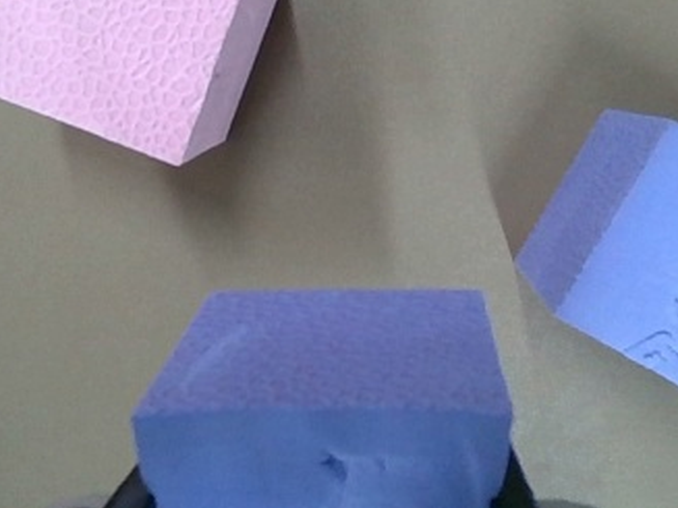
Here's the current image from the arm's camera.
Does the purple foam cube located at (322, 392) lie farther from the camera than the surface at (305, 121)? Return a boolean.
false
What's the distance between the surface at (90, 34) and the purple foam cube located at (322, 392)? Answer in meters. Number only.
0.120
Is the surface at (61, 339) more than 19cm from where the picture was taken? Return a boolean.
true
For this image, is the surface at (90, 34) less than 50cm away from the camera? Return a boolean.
true
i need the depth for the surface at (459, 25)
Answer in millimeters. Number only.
256
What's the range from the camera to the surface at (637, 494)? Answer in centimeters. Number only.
29.1
